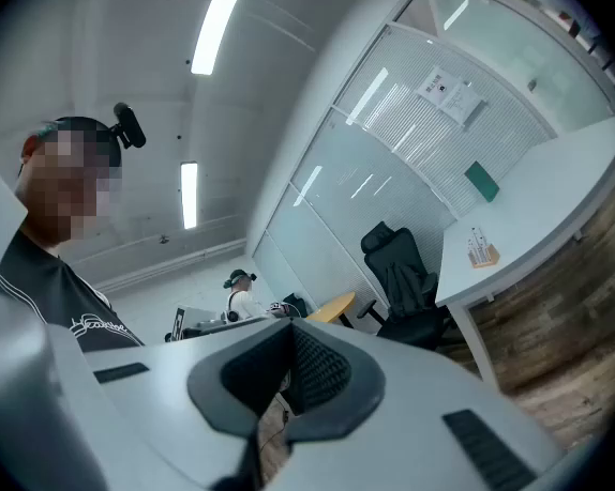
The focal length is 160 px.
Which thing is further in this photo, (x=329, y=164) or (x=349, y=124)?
(x=329, y=164)

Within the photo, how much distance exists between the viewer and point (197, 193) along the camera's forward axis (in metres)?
2.819

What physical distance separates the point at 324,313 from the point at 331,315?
0.845 ft

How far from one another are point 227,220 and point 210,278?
1.422 meters

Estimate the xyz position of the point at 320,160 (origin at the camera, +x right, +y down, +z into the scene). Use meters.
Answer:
(0.171, -1.020, 1.816)

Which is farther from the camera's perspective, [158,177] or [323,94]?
[158,177]

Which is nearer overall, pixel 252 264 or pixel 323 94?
pixel 323 94

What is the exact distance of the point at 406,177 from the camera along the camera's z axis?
1266 millimetres

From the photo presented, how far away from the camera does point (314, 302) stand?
2.680 m

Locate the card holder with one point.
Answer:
(480, 252)

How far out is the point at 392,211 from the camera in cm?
145.1

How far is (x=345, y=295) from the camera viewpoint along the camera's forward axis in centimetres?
195.0

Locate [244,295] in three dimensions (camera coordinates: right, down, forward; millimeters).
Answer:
(-529, 432, 1285)

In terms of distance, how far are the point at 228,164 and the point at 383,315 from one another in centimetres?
357.2

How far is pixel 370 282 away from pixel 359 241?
515 mm

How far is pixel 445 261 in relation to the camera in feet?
2.274

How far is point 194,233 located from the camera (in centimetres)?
318.7

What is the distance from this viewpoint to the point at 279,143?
7.063ft
